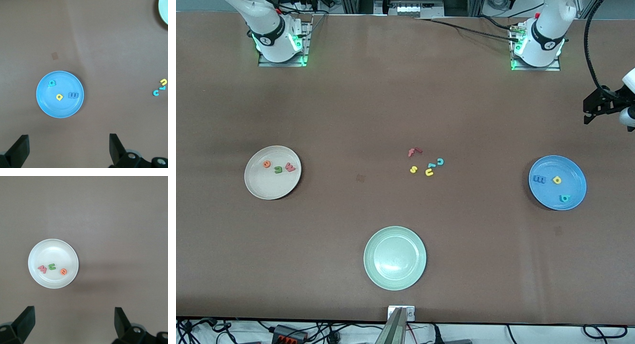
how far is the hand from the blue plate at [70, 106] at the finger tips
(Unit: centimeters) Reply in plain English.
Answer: Looks like 42.0 centimeters.
